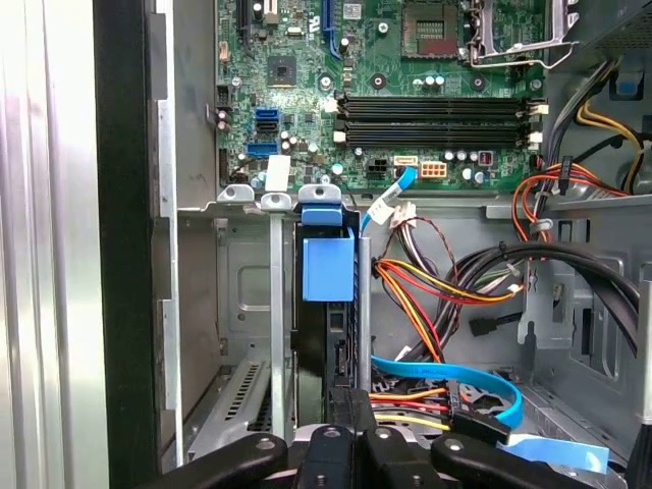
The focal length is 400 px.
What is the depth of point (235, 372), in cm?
28.9
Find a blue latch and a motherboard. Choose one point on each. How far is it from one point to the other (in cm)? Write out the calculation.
Blue latch: pixel (329, 257), depth ≈ 16.6 cm
Motherboard: pixel (361, 89), depth ≈ 29.9 cm
Difference in the image plane ≈ 12.5 cm
Depth difference = 29.9 - 16.6 = 13.3 cm
Straight-line distance = sqrt(difference in the image plane^2 + depth difference^2) = sqrt(12.5^2 + 13.3^2) = 18.3 cm
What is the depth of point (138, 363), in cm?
15.1
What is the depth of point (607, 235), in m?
0.23
